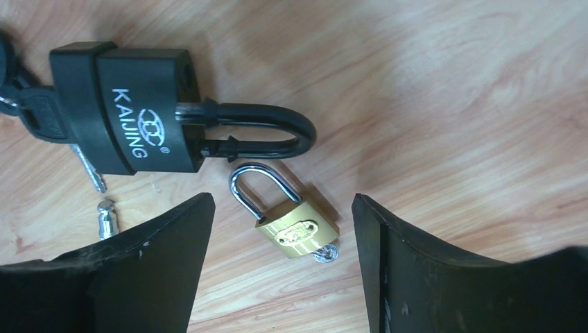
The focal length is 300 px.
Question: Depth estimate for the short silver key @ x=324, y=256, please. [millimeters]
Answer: 180 mm

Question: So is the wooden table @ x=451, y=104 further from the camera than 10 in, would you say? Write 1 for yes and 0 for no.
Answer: 0

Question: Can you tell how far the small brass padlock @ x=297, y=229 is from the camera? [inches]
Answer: 6.4 in

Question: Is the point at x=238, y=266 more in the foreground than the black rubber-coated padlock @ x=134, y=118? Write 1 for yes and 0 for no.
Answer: 0

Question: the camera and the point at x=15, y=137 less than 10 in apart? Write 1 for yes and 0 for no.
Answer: 1

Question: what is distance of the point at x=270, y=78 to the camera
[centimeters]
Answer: 13.0 cm

